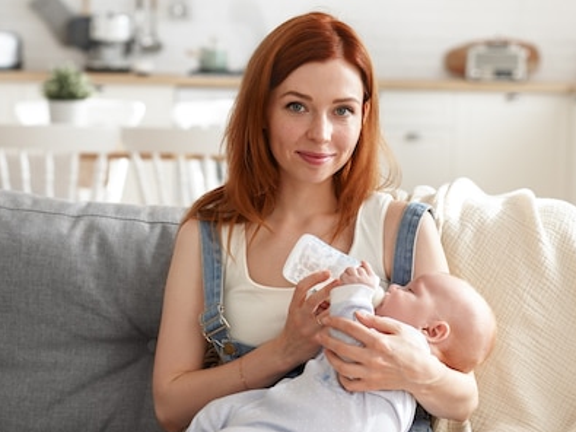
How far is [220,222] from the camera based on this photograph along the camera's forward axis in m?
2.01

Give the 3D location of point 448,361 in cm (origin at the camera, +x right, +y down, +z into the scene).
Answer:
(25, 22, 186)

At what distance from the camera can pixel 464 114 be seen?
6204mm

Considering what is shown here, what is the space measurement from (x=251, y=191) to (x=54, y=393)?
0.49 m

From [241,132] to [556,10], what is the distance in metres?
5.01

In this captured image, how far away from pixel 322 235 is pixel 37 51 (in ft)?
17.0

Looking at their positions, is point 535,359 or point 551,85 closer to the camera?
point 535,359

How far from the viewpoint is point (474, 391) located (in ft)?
6.05

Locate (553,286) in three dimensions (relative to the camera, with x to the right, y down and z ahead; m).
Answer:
(0.45, 0.12, 2.05)

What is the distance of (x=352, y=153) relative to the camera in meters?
2.03

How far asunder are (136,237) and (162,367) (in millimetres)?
290

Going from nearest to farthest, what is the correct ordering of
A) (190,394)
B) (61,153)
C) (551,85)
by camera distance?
(190,394) < (61,153) < (551,85)

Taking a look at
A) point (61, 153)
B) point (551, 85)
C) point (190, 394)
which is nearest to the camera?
point (190, 394)

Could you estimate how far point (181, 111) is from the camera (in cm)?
463

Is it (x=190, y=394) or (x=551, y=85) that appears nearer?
(x=190, y=394)

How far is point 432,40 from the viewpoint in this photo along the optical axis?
22.0 ft

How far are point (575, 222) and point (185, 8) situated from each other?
4.93 m

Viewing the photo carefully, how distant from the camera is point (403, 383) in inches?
69.0

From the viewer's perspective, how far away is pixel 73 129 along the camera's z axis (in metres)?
3.89

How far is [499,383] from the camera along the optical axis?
6.61 feet

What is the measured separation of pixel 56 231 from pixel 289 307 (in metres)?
0.48

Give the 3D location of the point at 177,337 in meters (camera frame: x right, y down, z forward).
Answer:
(-0.18, 0.19, 1.93)
